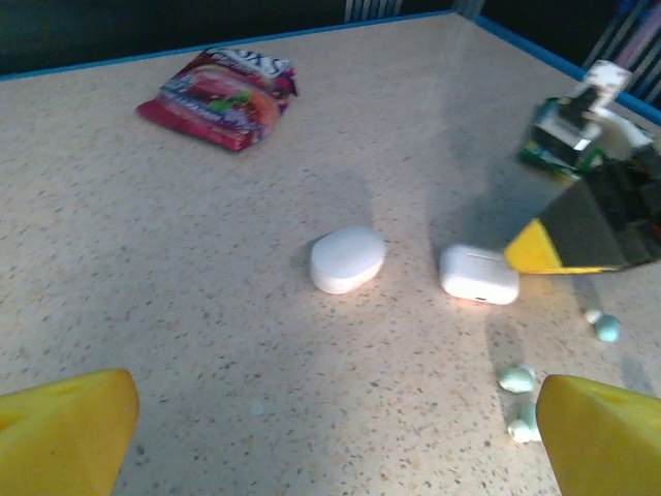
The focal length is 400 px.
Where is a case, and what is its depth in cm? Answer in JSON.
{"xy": [479, 274], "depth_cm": 29.7}
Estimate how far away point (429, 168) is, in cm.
40.6
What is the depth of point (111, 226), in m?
0.302
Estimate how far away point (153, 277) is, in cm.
27.9
